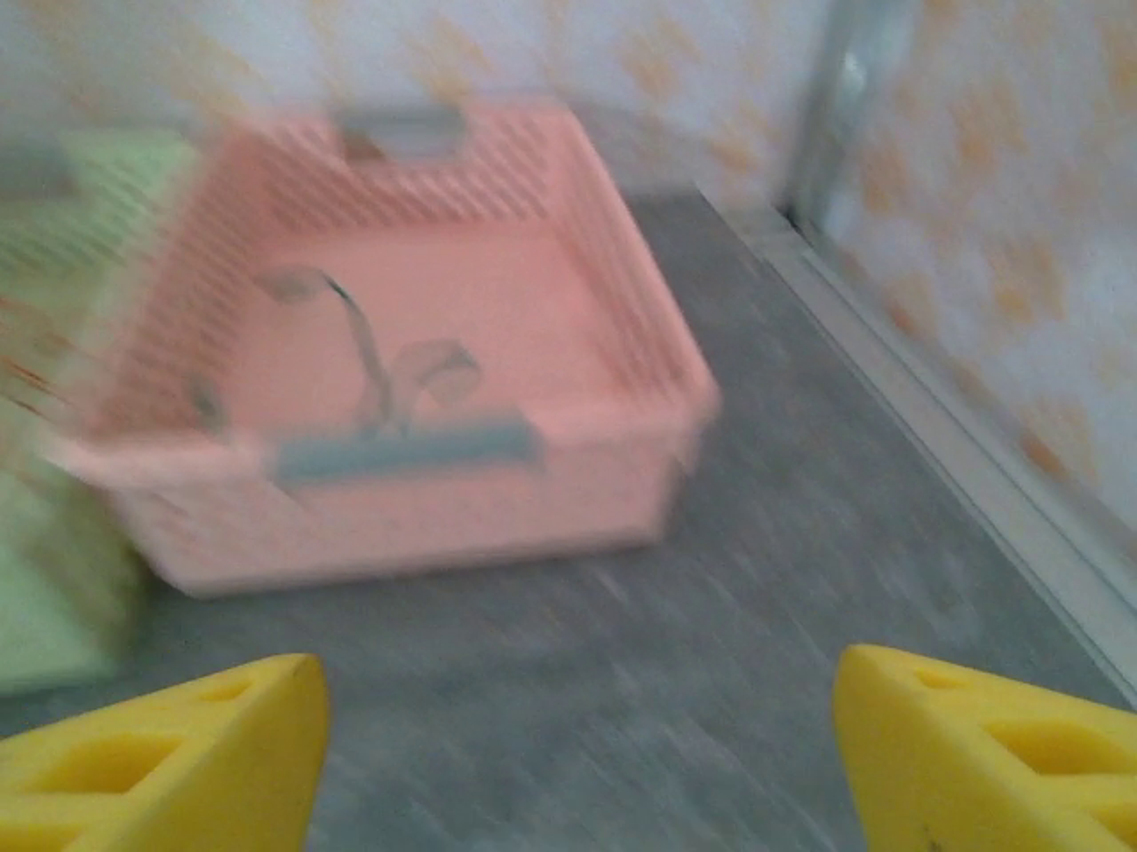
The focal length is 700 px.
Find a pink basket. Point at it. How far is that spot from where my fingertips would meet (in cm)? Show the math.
Where the fingertips would meet: pixel (578, 681), depth ≈ 9.3 cm
Pink basket: pixel (267, 465), depth ≈ 20.5 cm
Ahead = object depth - fingertip depth = 20.5 - 9.3 = 11.2 cm
Right of the fingertips ≈ -9.2 cm
Down from the fingertips ≈ -2.2 cm
Total distance = √(ahead² + right² + down²) = √(11.2² + (-9.2)² + (-2.2)²) = 14.7 cm
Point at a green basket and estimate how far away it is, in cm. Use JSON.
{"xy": [73, 577], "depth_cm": 21.5}
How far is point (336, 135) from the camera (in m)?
0.415
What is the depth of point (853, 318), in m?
0.451
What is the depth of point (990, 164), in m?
0.400
